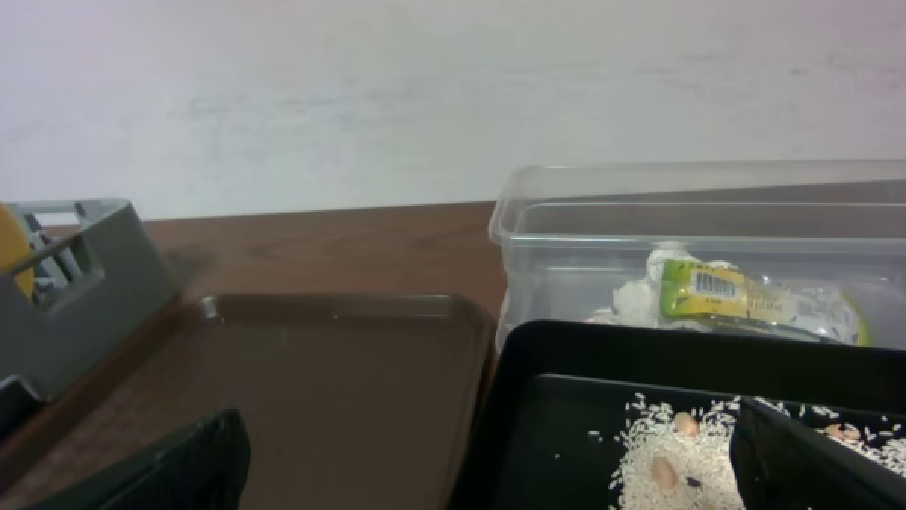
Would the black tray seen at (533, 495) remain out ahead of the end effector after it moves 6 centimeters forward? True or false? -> true
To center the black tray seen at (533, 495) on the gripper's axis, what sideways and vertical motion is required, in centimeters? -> 2.8 centimeters right / 15.2 centimeters down
